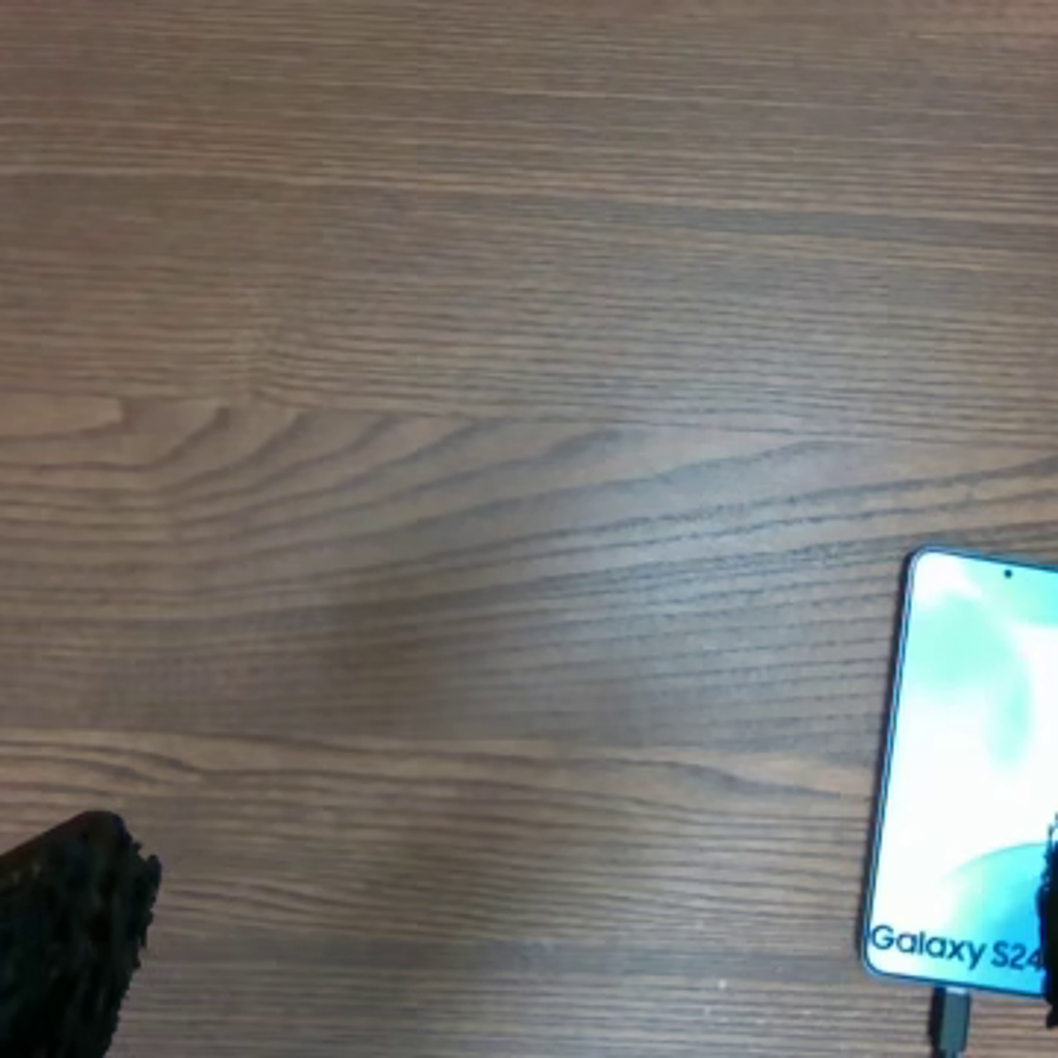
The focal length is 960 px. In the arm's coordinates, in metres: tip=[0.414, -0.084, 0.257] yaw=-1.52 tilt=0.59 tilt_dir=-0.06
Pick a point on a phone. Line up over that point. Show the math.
Phone: pixel (1000, 621)
Spot straight below the gripper: (551, 709)
Offset right in the picture: about 0.168 m
Offset up in the picture: about 0.035 m
Picture right, in the arm's axes = (cos(yaw), sin(yaw)) = (cos(-1.52), sin(-1.52)) = (0.051, -0.999)
Picture up, in the arm's axes = (-sin(yaw), cos(yaw)) = (0.999, 0.051)
Move = offset right * picture right + offset up * picture up = 0.168 * (0.051, -0.999) + 0.035 * (0.999, 0.051) = (0.044, -0.166) m
Goal = tip + move = (0.414, -0.084) + (0.044, -0.166) = (0.458, -0.250) m
Length of the move = sqrt(0.044^2 + (-0.166)^2) = 0.172 m
Lined up before moving (within 0.02 m)? 0.172 >= 0.02, so no
